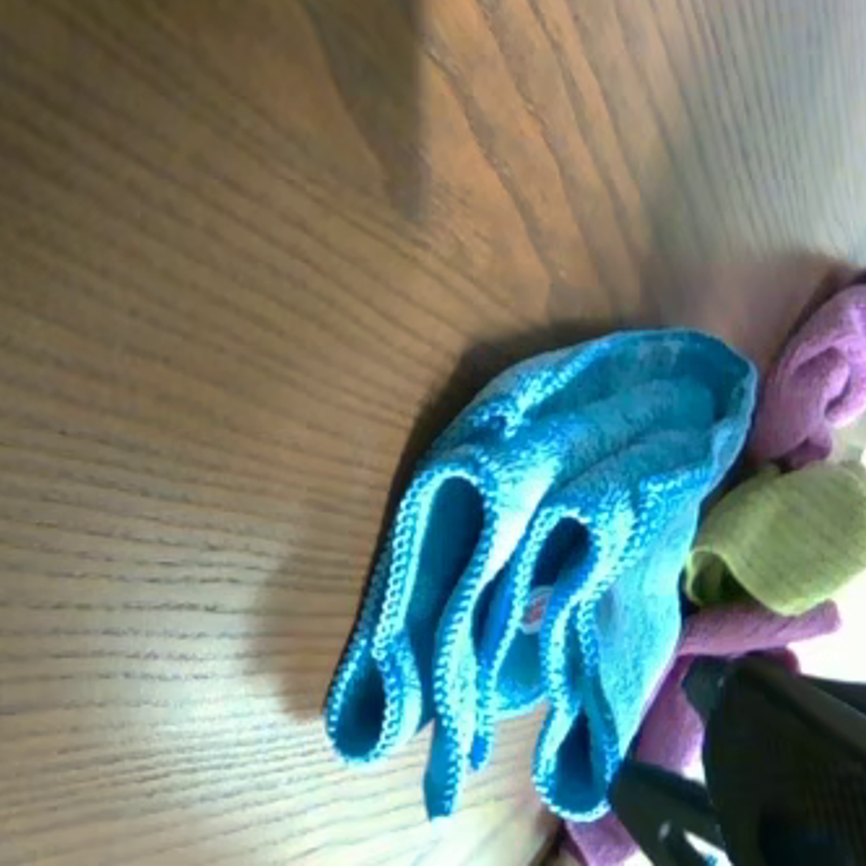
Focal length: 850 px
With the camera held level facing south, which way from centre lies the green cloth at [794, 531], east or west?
west
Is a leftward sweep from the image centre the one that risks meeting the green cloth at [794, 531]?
no
